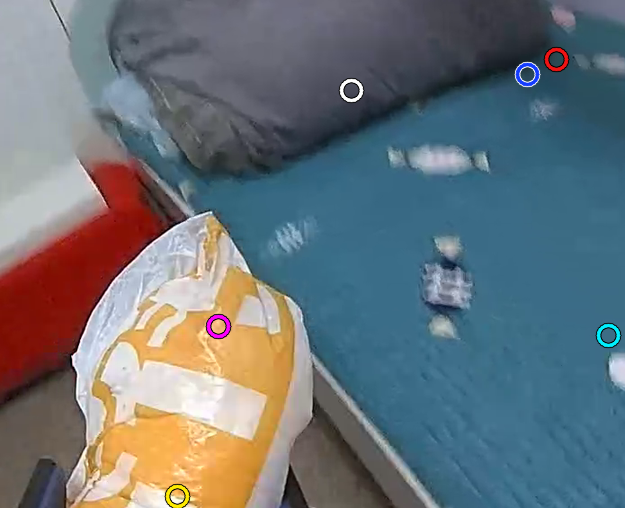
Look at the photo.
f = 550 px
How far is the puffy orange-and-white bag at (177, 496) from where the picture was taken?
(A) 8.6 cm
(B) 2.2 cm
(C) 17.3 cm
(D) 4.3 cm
(A) 8.6 cm
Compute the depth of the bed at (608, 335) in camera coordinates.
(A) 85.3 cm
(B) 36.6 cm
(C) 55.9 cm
(C) 55.9 cm
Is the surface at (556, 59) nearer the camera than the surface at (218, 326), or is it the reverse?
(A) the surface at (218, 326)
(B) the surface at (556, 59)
(A) the surface at (218, 326)
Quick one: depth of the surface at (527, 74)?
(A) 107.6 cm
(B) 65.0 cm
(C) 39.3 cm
(A) 107.6 cm
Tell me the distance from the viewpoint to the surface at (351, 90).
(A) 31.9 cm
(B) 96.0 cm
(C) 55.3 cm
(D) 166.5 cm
(B) 96.0 cm
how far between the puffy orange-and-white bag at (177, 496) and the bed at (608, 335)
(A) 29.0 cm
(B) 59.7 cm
(B) 59.7 cm
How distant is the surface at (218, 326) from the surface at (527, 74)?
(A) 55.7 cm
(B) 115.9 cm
(B) 115.9 cm
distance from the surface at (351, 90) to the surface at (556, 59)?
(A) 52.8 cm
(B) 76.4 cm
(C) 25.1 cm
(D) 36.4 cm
(A) 52.8 cm
